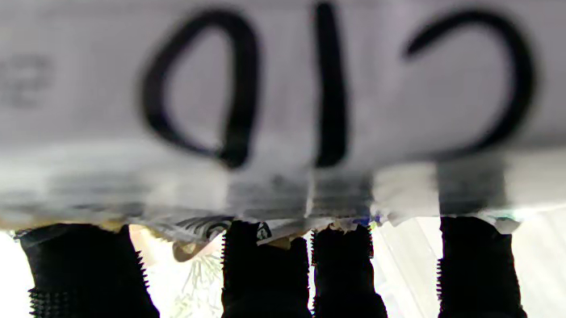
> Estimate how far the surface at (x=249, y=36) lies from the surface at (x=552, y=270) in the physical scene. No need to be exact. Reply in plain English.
Around 59 cm.
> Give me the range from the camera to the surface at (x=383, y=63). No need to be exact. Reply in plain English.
Approximately 4 cm.
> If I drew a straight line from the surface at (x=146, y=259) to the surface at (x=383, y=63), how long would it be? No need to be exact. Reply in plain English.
I get 51 cm.
